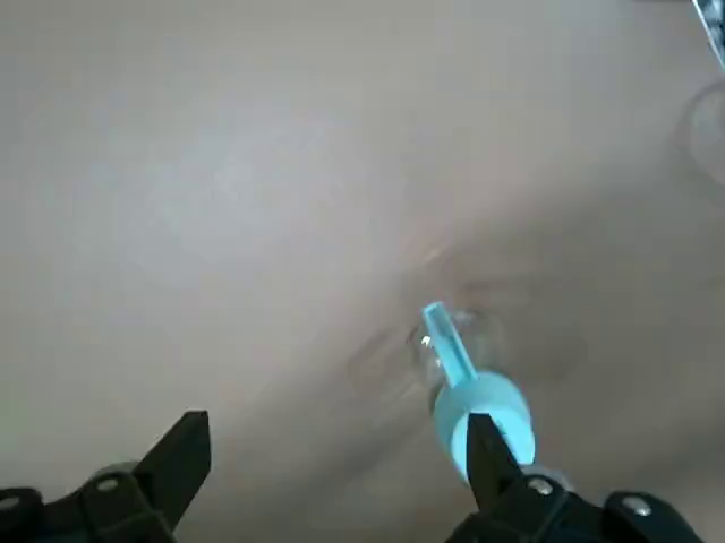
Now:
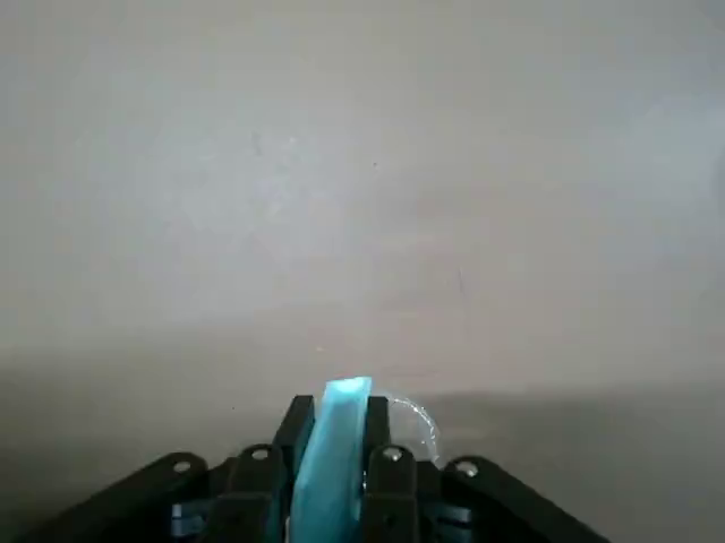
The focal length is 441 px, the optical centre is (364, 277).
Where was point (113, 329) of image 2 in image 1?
[259, 453]
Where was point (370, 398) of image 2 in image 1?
on the gripper
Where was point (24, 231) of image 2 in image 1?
[156, 412]
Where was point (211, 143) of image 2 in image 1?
[268, 292]
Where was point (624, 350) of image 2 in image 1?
[637, 317]
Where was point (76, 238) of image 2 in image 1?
[198, 401]
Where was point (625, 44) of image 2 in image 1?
[557, 91]
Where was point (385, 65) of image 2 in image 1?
[378, 180]
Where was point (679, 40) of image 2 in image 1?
[596, 73]
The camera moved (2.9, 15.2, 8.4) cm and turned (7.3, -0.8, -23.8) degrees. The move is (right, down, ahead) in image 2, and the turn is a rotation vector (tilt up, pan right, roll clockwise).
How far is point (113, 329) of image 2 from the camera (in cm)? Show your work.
Same point in image 1: (259, 453)
Lens distortion: small
With the camera's turn undone = (259, 453) rotated by (-7.3, 0.8, 23.8) degrees = (183, 459)
Shift in y = 459 - 329 = 130 px
Pixels from centre = 459 - 277 = 182 px
Depth = (focal length * move down - pixels from centre * move ahead) / shift = (441 * 15.2 - 182 * 8.4) / 130 = (6703.2 - 1528.8) / 130 = 5174.4 / 130 = 39.8 cm
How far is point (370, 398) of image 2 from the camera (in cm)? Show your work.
Same point in image 1: it moves with the camera, so can't triangulate
Depth ~ 14.7 cm
